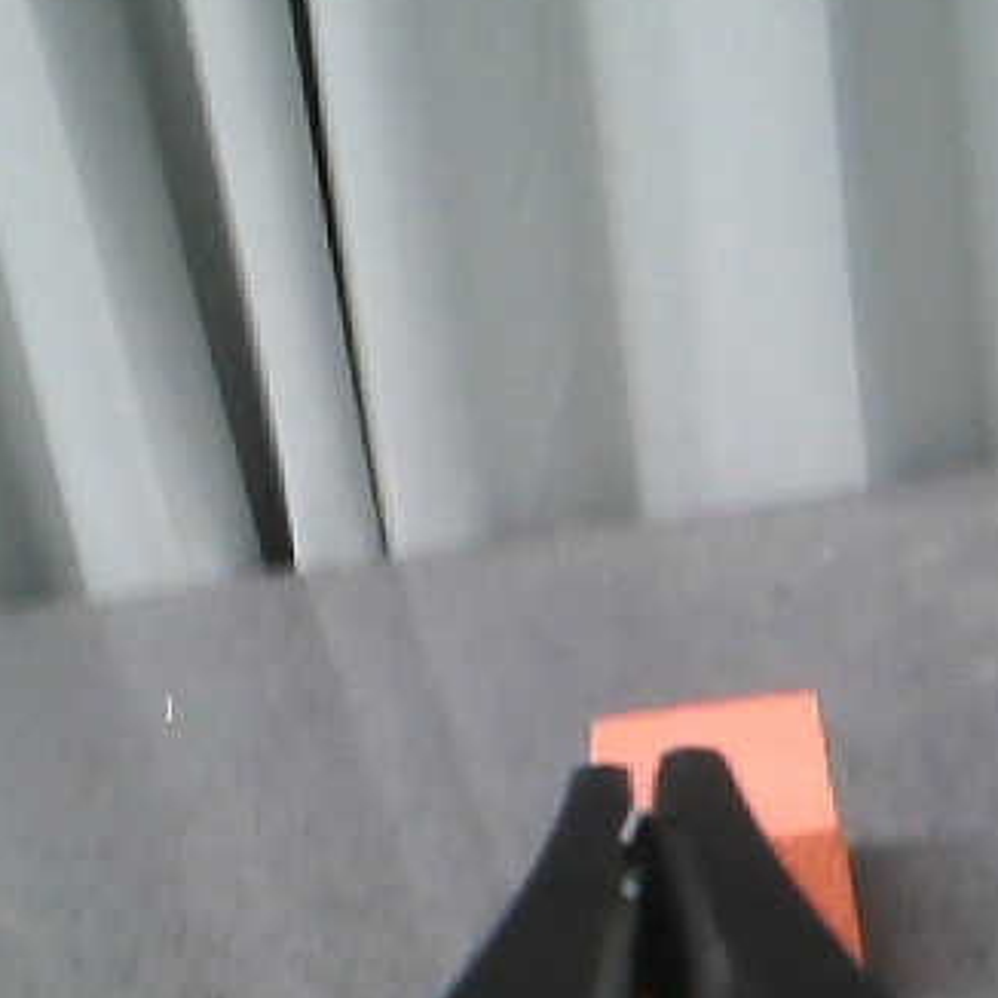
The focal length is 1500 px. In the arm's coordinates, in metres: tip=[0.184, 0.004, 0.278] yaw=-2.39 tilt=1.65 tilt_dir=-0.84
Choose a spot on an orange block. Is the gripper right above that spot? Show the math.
Orange block: pixel (769, 739)
Going straight down, the gripper lands: below the image
Error right in the image ≈ 0.007 m
Error up in the image ≈ 0.233 m
Image right, in the arm's axes = (cos(yaw), sin(yaw)) = (cos(-2.39), sin(-2.39)) = (-0.731, -0.683)
Image up, in the arm's axes = (-sin(yaw), cos(yaw)) = (0.683, -0.731)
Move = error right × image right + error up × image up = 0.007 × (-0.731, -0.683) + 0.233 × (0.683, -0.731) = (0.154, -0.175) m
New position = tip + move = (0.184, 0.004) + (0.154, -0.175) = (0.338, -0.171) m
Distance to move = √(0.154² + (-0.175)²) = 0.233 m
Lined up (within 0.02 m)? 0.233 ≥ 0.02, so no
